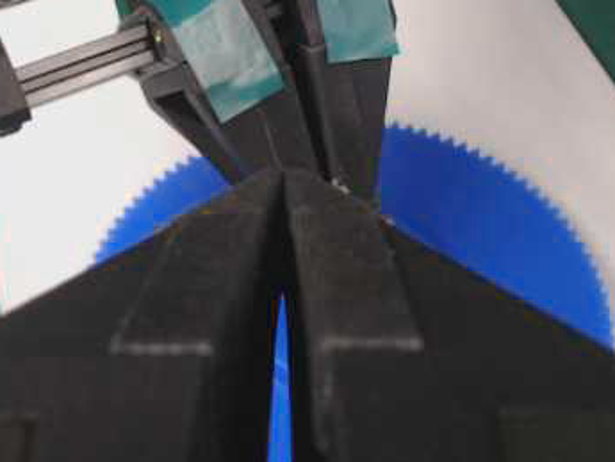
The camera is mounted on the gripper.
distance from camera to the spot at pixel (378, 241)? 4.5in.
distance from camera to the large gear located at (492, 231)? 13.0in.
distance from camera to the spot at pixel (168, 346)? 3.4in.
distance from camera to the spot at pixel (27, 200)? 14.0in.
